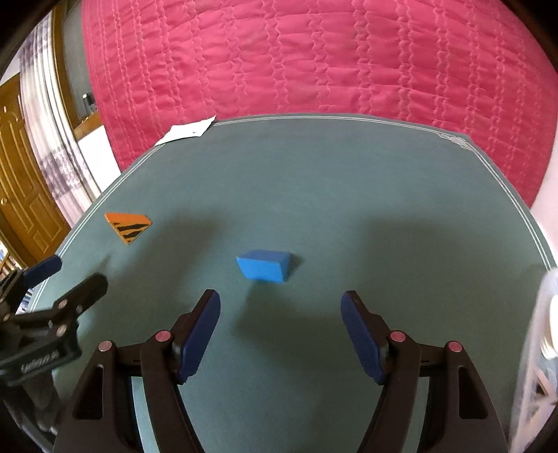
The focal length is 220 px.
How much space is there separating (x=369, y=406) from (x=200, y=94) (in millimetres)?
659

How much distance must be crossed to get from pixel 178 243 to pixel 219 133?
305 millimetres

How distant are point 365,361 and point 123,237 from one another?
0.813ft

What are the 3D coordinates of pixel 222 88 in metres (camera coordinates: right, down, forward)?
(-0.145, -0.376, 0.439)

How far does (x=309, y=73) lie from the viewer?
0.383 meters

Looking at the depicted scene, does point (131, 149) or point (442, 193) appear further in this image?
point (131, 149)

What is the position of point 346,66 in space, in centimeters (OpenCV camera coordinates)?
(14.9, -38.0, 35.2)

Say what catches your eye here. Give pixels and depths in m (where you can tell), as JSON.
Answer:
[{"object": "white plastic basket", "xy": [539, 348]}, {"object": "orange block", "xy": [129, 227], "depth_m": 0.198}, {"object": "blue wedge block", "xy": [264, 266], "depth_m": 0.139}]

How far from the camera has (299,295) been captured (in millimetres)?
145

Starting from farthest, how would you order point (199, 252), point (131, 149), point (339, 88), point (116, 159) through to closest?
point (116, 159) → point (131, 149) → point (339, 88) → point (199, 252)

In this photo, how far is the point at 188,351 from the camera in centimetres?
6.7

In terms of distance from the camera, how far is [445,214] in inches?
6.97

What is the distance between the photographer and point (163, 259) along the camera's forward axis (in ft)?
0.599

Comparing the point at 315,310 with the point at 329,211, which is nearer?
the point at 315,310

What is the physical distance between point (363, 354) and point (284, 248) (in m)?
0.112

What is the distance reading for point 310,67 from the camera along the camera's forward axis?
37.3 cm

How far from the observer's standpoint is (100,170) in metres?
1.266

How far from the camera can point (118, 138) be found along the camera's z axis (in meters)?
0.602
